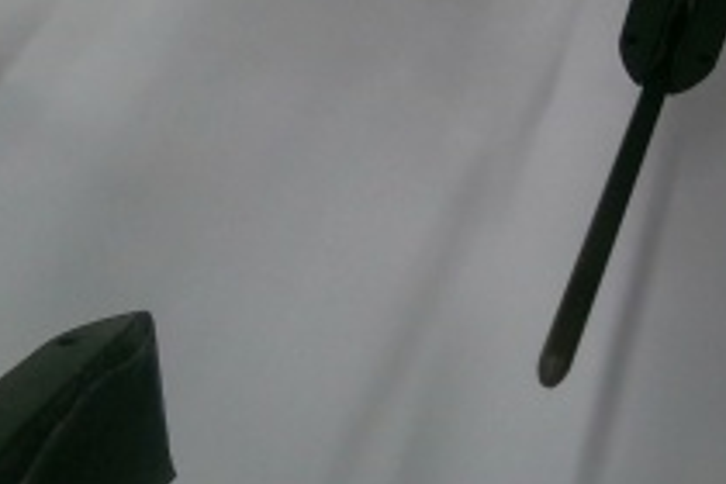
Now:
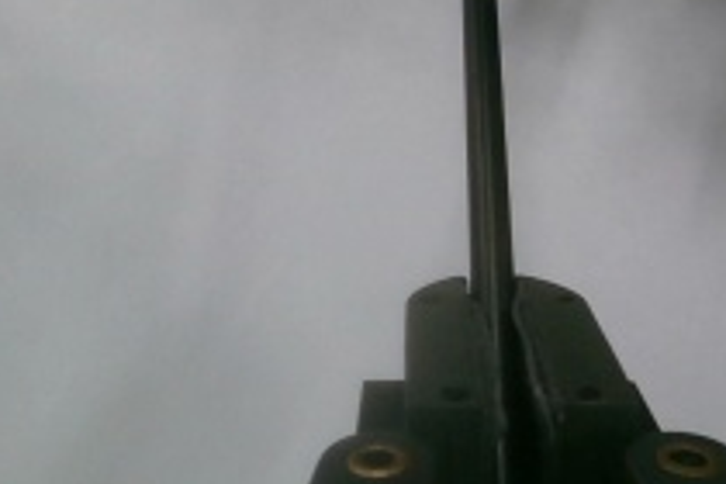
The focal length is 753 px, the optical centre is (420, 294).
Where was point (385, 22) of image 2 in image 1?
[419, 37]
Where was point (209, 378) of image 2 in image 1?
[273, 471]
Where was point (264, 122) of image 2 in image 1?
[304, 183]
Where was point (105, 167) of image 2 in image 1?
[161, 261]
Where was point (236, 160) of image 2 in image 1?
[281, 232]
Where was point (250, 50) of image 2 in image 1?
[285, 100]
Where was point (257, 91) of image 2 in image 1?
[295, 148]
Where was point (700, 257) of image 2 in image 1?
out of view
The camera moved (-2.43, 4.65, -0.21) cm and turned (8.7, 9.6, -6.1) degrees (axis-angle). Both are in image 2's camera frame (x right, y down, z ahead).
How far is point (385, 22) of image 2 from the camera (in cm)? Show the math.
In image 1: (419, 37)
Lens distortion: small
Without the rotation = (419, 37) rotated by (-8.7, -9.6, 6.1) degrees = (315, 152)
Disparity in y = 152 - 22 = 130 px
Pixels from centre = 152 - 294 = -142 px
Depth = (focal length × move down - pixels from centre × move ahead) / disparity = (753 × 4.65 - (-142) × (-0.21)) / 130 = (3501.45 - 29.82) / 130 = 3471.63 / 130 = 26.7 cm
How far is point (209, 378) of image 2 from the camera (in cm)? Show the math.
In image 1: (273, 471)
Lens distortion: small
Without the rotation = (273, 471) rotated by (-8.7, -9.6, 6.1) degrees = (98, 584)
Disparity in y = 584 - 378 = 206 px
Pixels from centre = 584 - 294 = 290 px
Depth = (focal length × move down - pixels from centre × move ahead) / disparity = (753 × 4.65 - 290 × (-0.21)) / 206 = (3501.45 - (-60.9)) / 206 = 3562.35 / 206 = 17.3 cm
